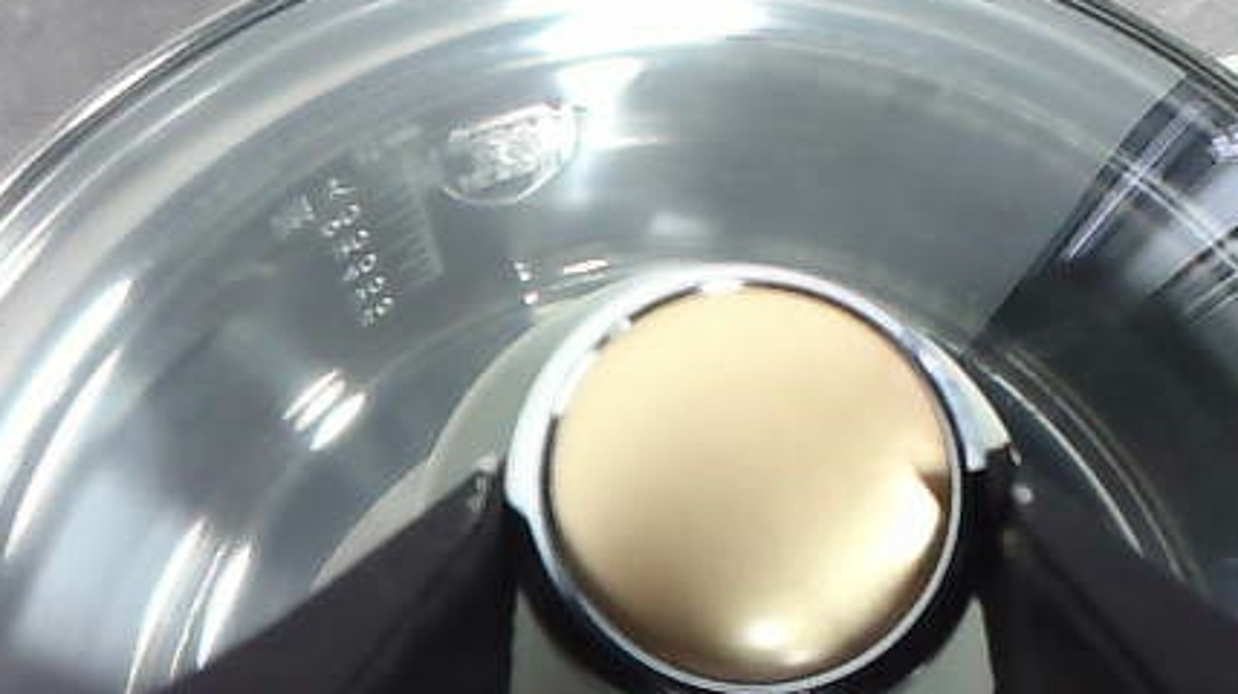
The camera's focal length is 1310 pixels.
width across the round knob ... 36 mm
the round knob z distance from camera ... 116 mm
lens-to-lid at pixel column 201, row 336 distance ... 201 mm
